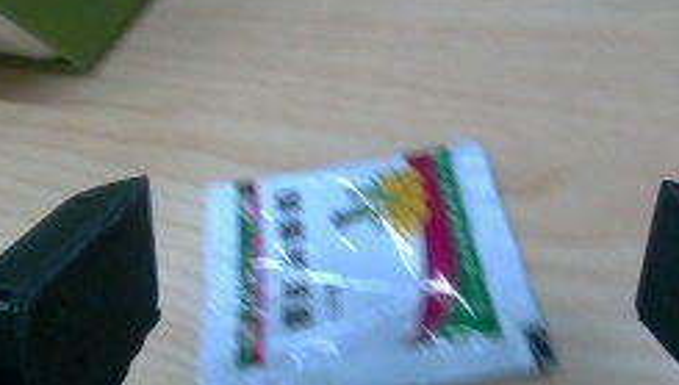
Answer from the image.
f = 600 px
Can you tell me whether the spot at (48, 65) or the spot at (619, 198) is closer to the camera?
spot at (619, 198)
Taking 20 inches as the threshold, is the spot at (403, 150) beyond it from the camera?
nope
Pick the farther one: the spot at (228, 195) or the spot at (225, 355).
spot at (228, 195)
